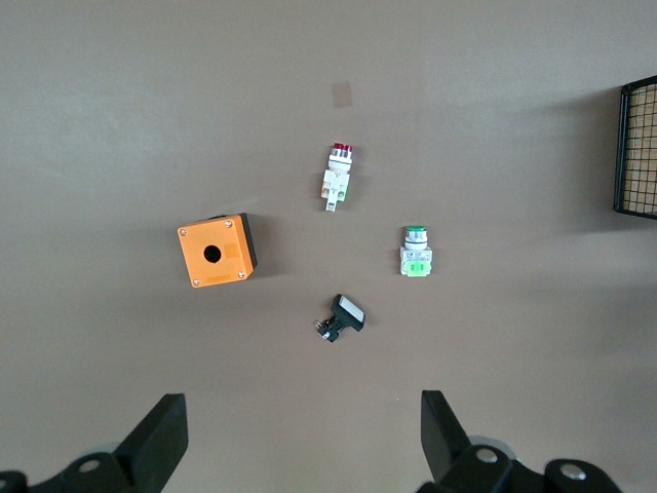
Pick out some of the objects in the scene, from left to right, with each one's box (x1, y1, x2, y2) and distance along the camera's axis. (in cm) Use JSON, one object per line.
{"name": "orange square box", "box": [178, 214, 257, 288], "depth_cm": 49.7}
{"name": "black wire basket", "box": [614, 76, 657, 219], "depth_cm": 50.3}

